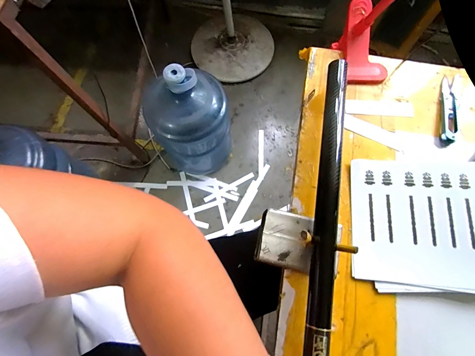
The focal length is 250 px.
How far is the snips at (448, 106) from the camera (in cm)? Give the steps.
Opposite edges: (446, 76), (445, 145)
Actual size ≈ 8.6 cm
Size in the image = √((446 − 445)² + (145 − 76)²) = 69 px
Distance from the camera = focal length × actual size / size in the image = 250 × 8.6 / 69 = 31.2 cm
